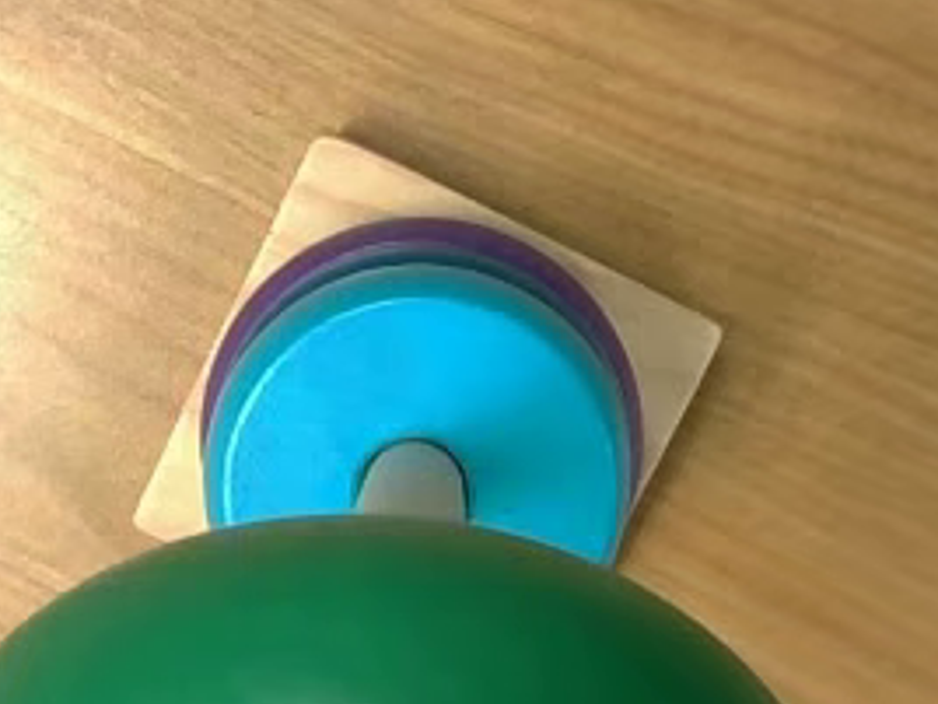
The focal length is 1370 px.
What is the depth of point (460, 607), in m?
0.08
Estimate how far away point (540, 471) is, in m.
0.20
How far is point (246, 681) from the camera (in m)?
0.07
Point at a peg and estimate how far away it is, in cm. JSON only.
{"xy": [411, 478], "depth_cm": 18.3}
